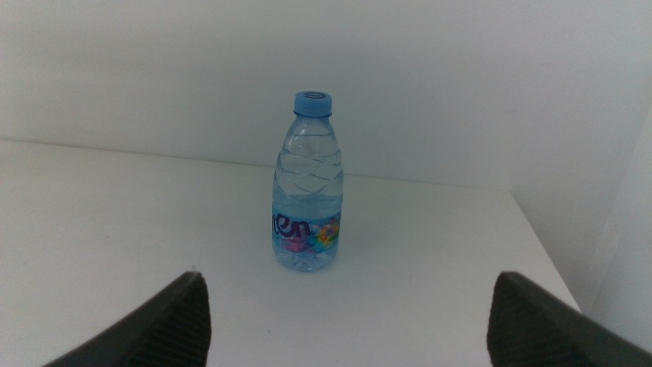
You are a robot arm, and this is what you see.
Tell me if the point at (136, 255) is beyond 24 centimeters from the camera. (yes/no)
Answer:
Yes
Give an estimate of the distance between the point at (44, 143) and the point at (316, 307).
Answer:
52.4 centimeters
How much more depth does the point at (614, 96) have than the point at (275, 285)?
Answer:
16.7 centimeters
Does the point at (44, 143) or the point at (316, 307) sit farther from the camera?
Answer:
The point at (44, 143)
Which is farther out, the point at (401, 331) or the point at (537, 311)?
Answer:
The point at (401, 331)
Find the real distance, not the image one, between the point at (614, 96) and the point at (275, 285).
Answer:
49.3 centimeters
